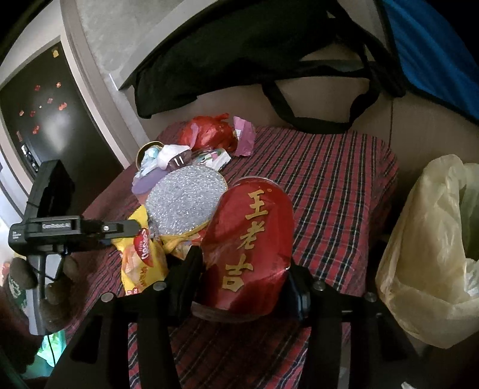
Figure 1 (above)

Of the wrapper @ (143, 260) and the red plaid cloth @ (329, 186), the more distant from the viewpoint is the red plaid cloth.
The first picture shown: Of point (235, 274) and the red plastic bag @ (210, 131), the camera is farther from the red plastic bag @ (210, 131).
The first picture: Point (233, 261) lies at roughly 8.6 cm from the camera.
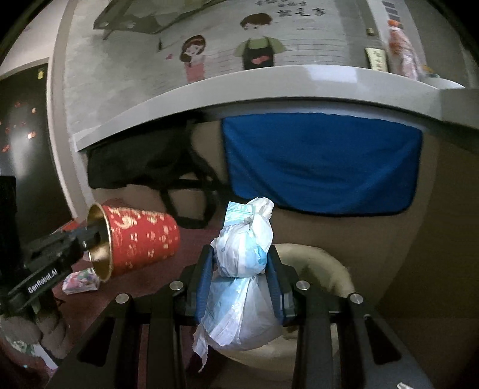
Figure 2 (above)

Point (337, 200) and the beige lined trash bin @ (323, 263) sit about 12.0 cm from each other.
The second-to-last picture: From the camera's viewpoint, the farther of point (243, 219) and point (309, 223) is point (309, 223).
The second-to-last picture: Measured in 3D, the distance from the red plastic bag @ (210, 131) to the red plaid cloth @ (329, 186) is 20.2 cm.
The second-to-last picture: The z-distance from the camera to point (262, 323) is 11.4 cm.
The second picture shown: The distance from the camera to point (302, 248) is 34.3 cm.
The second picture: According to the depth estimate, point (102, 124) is 79.5 cm from the camera.
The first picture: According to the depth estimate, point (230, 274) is 8.3 cm from the camera.
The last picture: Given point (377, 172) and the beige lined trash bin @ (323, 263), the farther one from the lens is the beige lined trash bin @ (323, 263).
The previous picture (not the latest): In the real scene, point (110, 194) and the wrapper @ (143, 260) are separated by 35.4 cm, point to point.
